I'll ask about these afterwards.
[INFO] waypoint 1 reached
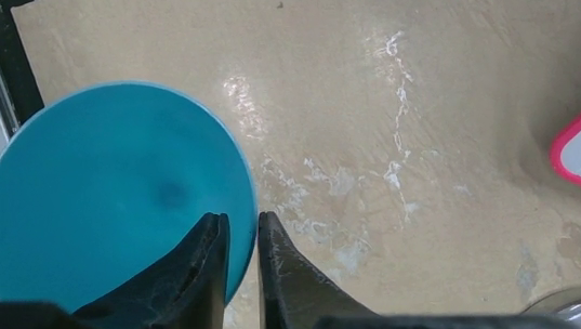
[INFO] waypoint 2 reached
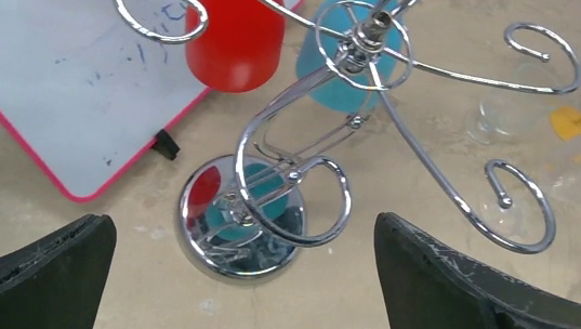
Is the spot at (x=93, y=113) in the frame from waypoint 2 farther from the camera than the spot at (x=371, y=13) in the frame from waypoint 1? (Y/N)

Y.

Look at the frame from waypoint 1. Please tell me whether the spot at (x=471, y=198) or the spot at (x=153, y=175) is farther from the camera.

The spot at (x=471, y=198).

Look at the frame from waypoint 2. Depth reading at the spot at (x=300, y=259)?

~52.4 cm.

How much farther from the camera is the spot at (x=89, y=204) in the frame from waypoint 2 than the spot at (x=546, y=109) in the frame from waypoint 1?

15.4 cm.

